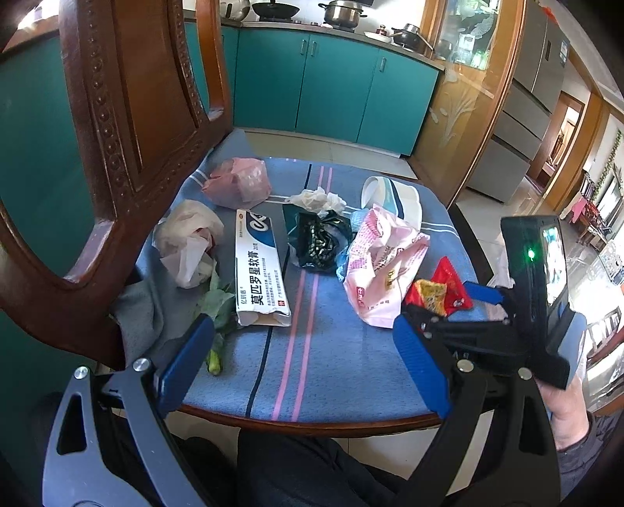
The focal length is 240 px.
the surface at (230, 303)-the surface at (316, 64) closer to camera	the surface at (230, 303)
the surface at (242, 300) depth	7 in
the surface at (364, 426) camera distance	6 in
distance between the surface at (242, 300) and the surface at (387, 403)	6 in
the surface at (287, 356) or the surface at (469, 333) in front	the surface at (469, 333)
